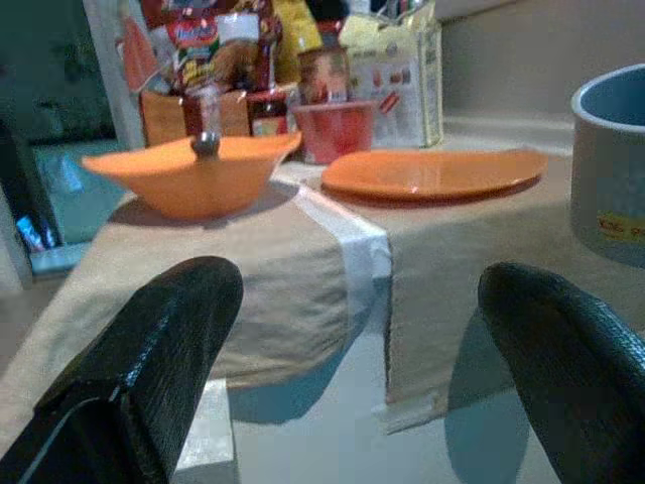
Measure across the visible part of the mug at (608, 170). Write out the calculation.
Actual size: about 10.0 cm
Edge pixels: (608, 74), (608, 257)
Size in the image = 257 - 74 = 183 px
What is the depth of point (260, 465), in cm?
36.4
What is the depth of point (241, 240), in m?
0.308
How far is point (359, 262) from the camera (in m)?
0.296
